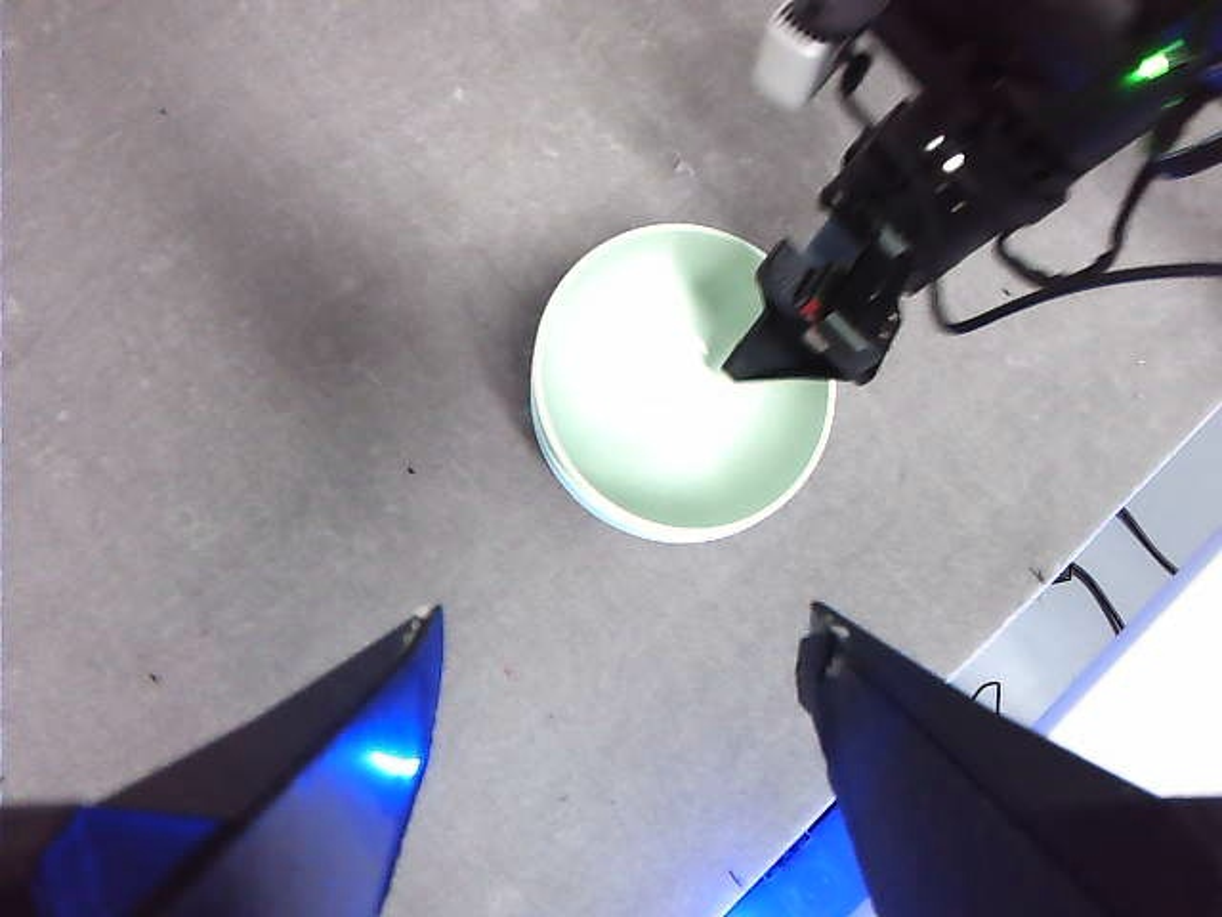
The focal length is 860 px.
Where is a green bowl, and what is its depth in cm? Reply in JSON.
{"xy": [673, 449], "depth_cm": 43.6}
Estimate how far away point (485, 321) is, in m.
0.460
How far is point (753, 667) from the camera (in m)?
0.429
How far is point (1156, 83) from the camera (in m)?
0.247
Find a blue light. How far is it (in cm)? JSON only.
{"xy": [392, 765], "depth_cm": 10.7}
